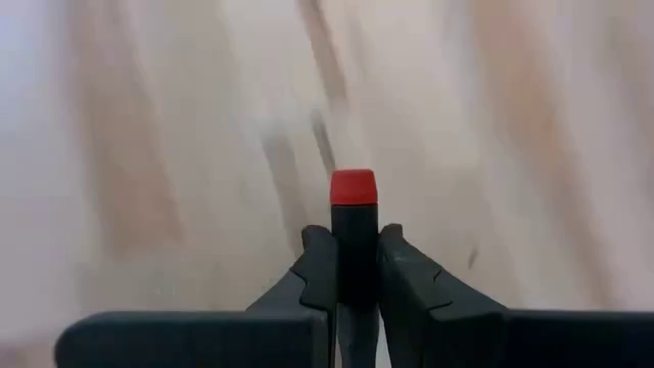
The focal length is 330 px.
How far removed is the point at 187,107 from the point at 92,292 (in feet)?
0.292

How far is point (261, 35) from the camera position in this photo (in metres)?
0.153

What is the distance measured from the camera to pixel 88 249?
14.1 centimetres

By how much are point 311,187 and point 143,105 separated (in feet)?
0.278

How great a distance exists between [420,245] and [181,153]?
0.112m

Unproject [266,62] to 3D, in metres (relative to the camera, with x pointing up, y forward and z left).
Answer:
(0.057, 0.151, 0.029)

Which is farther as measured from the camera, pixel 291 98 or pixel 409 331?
pixel 291 98

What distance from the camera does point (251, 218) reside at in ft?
0.469

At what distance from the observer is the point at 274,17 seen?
154 mm

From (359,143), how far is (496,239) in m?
0.073

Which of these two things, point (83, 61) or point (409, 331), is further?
point (83, 61)

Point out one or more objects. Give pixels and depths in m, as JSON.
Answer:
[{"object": "red-capped screwdriver", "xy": [355, 219], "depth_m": 0.095}]

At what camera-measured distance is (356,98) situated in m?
0.150

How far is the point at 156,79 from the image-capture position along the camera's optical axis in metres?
0.150

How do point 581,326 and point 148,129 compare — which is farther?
point 148,129

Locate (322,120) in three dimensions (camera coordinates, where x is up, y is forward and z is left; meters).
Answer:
(0.030, 0.148, 0.003)

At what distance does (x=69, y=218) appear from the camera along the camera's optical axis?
0.467 feet

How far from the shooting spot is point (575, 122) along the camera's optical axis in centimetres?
14.9
